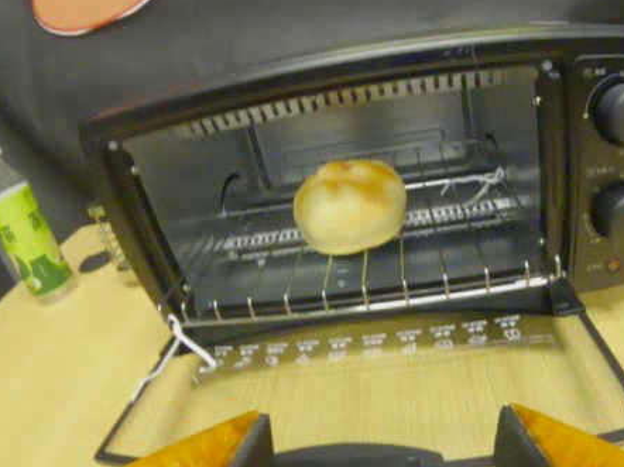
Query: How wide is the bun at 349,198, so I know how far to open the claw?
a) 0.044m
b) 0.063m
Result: b)
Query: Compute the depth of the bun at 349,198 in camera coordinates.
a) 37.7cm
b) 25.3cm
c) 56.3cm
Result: b)
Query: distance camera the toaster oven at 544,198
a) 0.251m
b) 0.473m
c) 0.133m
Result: a)
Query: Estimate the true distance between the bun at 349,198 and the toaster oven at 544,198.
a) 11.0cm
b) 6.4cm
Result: a)
